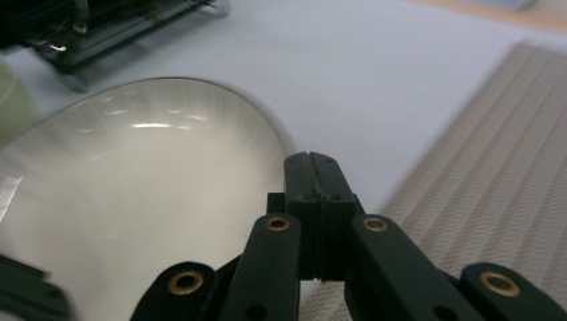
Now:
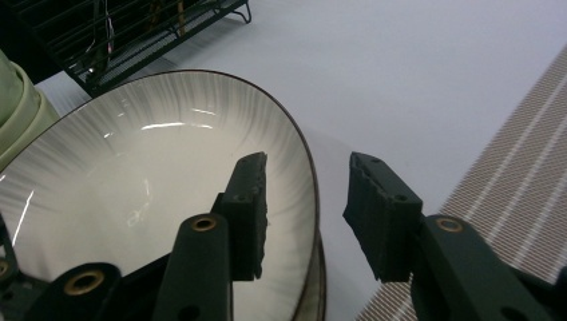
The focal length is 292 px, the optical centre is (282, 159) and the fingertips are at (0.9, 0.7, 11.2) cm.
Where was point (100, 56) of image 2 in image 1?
[73, 37]
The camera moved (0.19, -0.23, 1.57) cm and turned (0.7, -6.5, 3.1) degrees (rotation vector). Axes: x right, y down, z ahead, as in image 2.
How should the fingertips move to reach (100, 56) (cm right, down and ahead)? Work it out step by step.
In image 1: (73, 37)
Lens distortion: small, but the shift is too small to rely on once the turn is undone
Depth ≈ 27.6 cm
Right of the camera ≈ -17.4 cm
Down from the camera ≈ -9.8 cm
Offset = (right, down, depth) - fingertips = (-17.4, -9.8, 27.6) - (0.9, 0.7, 11.2) = (-18.3, -10.5, 16.4) cm
If I closed now, would that point be between the fingertips? no
